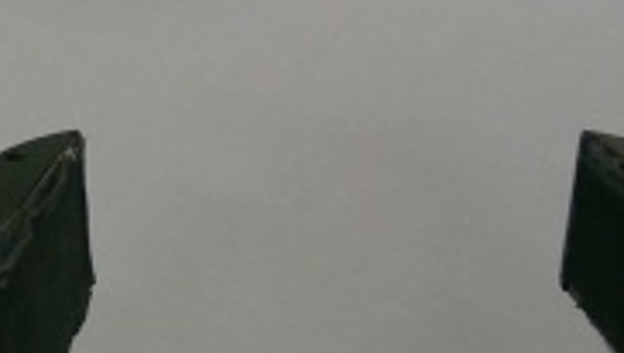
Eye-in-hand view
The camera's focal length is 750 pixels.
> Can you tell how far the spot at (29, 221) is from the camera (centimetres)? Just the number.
7.1
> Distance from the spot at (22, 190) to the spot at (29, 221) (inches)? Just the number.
0.2
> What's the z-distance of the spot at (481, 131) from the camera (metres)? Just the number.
0.198
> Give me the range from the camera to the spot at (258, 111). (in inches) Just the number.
8.1
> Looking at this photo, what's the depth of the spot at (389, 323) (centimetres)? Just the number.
16.6
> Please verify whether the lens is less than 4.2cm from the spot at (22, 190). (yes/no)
no
